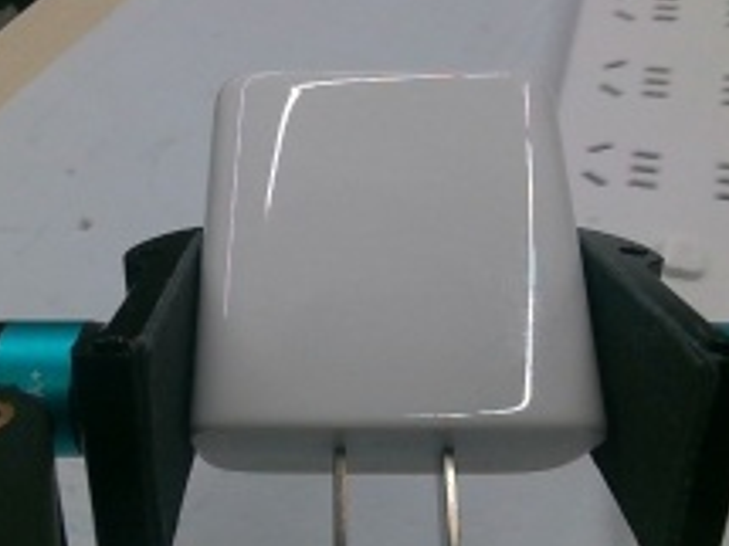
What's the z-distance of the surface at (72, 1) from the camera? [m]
0.406
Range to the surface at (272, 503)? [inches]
8.5
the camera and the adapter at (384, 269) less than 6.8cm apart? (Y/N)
N
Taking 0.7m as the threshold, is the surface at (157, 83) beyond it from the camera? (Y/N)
N
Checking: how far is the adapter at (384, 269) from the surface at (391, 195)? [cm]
1.1
